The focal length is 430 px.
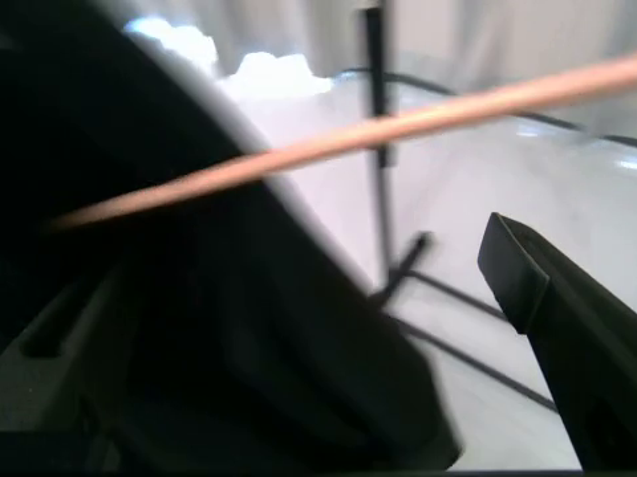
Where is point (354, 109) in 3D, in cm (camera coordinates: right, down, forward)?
(13.3, -48.1, 161.5)

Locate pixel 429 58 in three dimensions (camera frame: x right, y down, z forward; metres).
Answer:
(0.391, -0.638, 1.552)

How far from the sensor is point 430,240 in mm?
1232

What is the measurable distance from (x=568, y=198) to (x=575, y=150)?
7.63 inches

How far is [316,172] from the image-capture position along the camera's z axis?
57.06 inches

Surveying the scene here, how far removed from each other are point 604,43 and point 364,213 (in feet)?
2.54

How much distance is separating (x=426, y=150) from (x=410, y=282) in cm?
50.7

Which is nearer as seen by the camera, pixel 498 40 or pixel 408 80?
pixel 498 40

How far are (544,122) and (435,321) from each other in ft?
2.56

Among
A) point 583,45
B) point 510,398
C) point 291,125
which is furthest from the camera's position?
point 291,125

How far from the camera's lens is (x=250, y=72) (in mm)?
1865

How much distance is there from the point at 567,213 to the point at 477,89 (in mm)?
516

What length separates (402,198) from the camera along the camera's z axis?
134.1cm

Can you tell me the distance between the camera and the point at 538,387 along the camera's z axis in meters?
0.96

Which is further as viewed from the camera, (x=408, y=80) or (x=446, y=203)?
(x=408, y=80)

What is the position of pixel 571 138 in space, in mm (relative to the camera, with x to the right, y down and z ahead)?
(769, -306, 1357)

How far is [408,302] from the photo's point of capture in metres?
1.13

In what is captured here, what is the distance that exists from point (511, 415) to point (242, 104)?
4.686 ft

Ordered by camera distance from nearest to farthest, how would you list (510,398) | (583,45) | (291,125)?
1. (510,398)
2. (583,45)
3. (291,125)

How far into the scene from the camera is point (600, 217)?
1193mm

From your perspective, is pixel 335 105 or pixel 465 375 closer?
pixel 465 375

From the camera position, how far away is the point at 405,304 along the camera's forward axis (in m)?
1.13

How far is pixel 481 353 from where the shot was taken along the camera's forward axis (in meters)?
1.03
